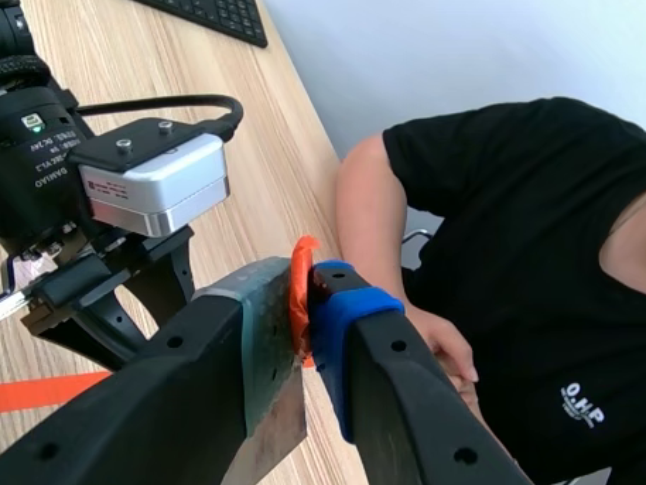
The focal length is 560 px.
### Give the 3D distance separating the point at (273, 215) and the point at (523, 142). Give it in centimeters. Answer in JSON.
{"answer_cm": 29.5}

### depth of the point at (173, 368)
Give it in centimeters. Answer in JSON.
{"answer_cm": 8.0}

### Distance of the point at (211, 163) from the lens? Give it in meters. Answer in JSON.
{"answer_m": 0.228}

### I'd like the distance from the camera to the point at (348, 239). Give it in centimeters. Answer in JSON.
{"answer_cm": 63.8}

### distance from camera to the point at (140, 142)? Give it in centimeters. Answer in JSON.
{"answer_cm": 22.4}

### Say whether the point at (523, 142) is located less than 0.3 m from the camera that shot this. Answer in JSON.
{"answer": false}

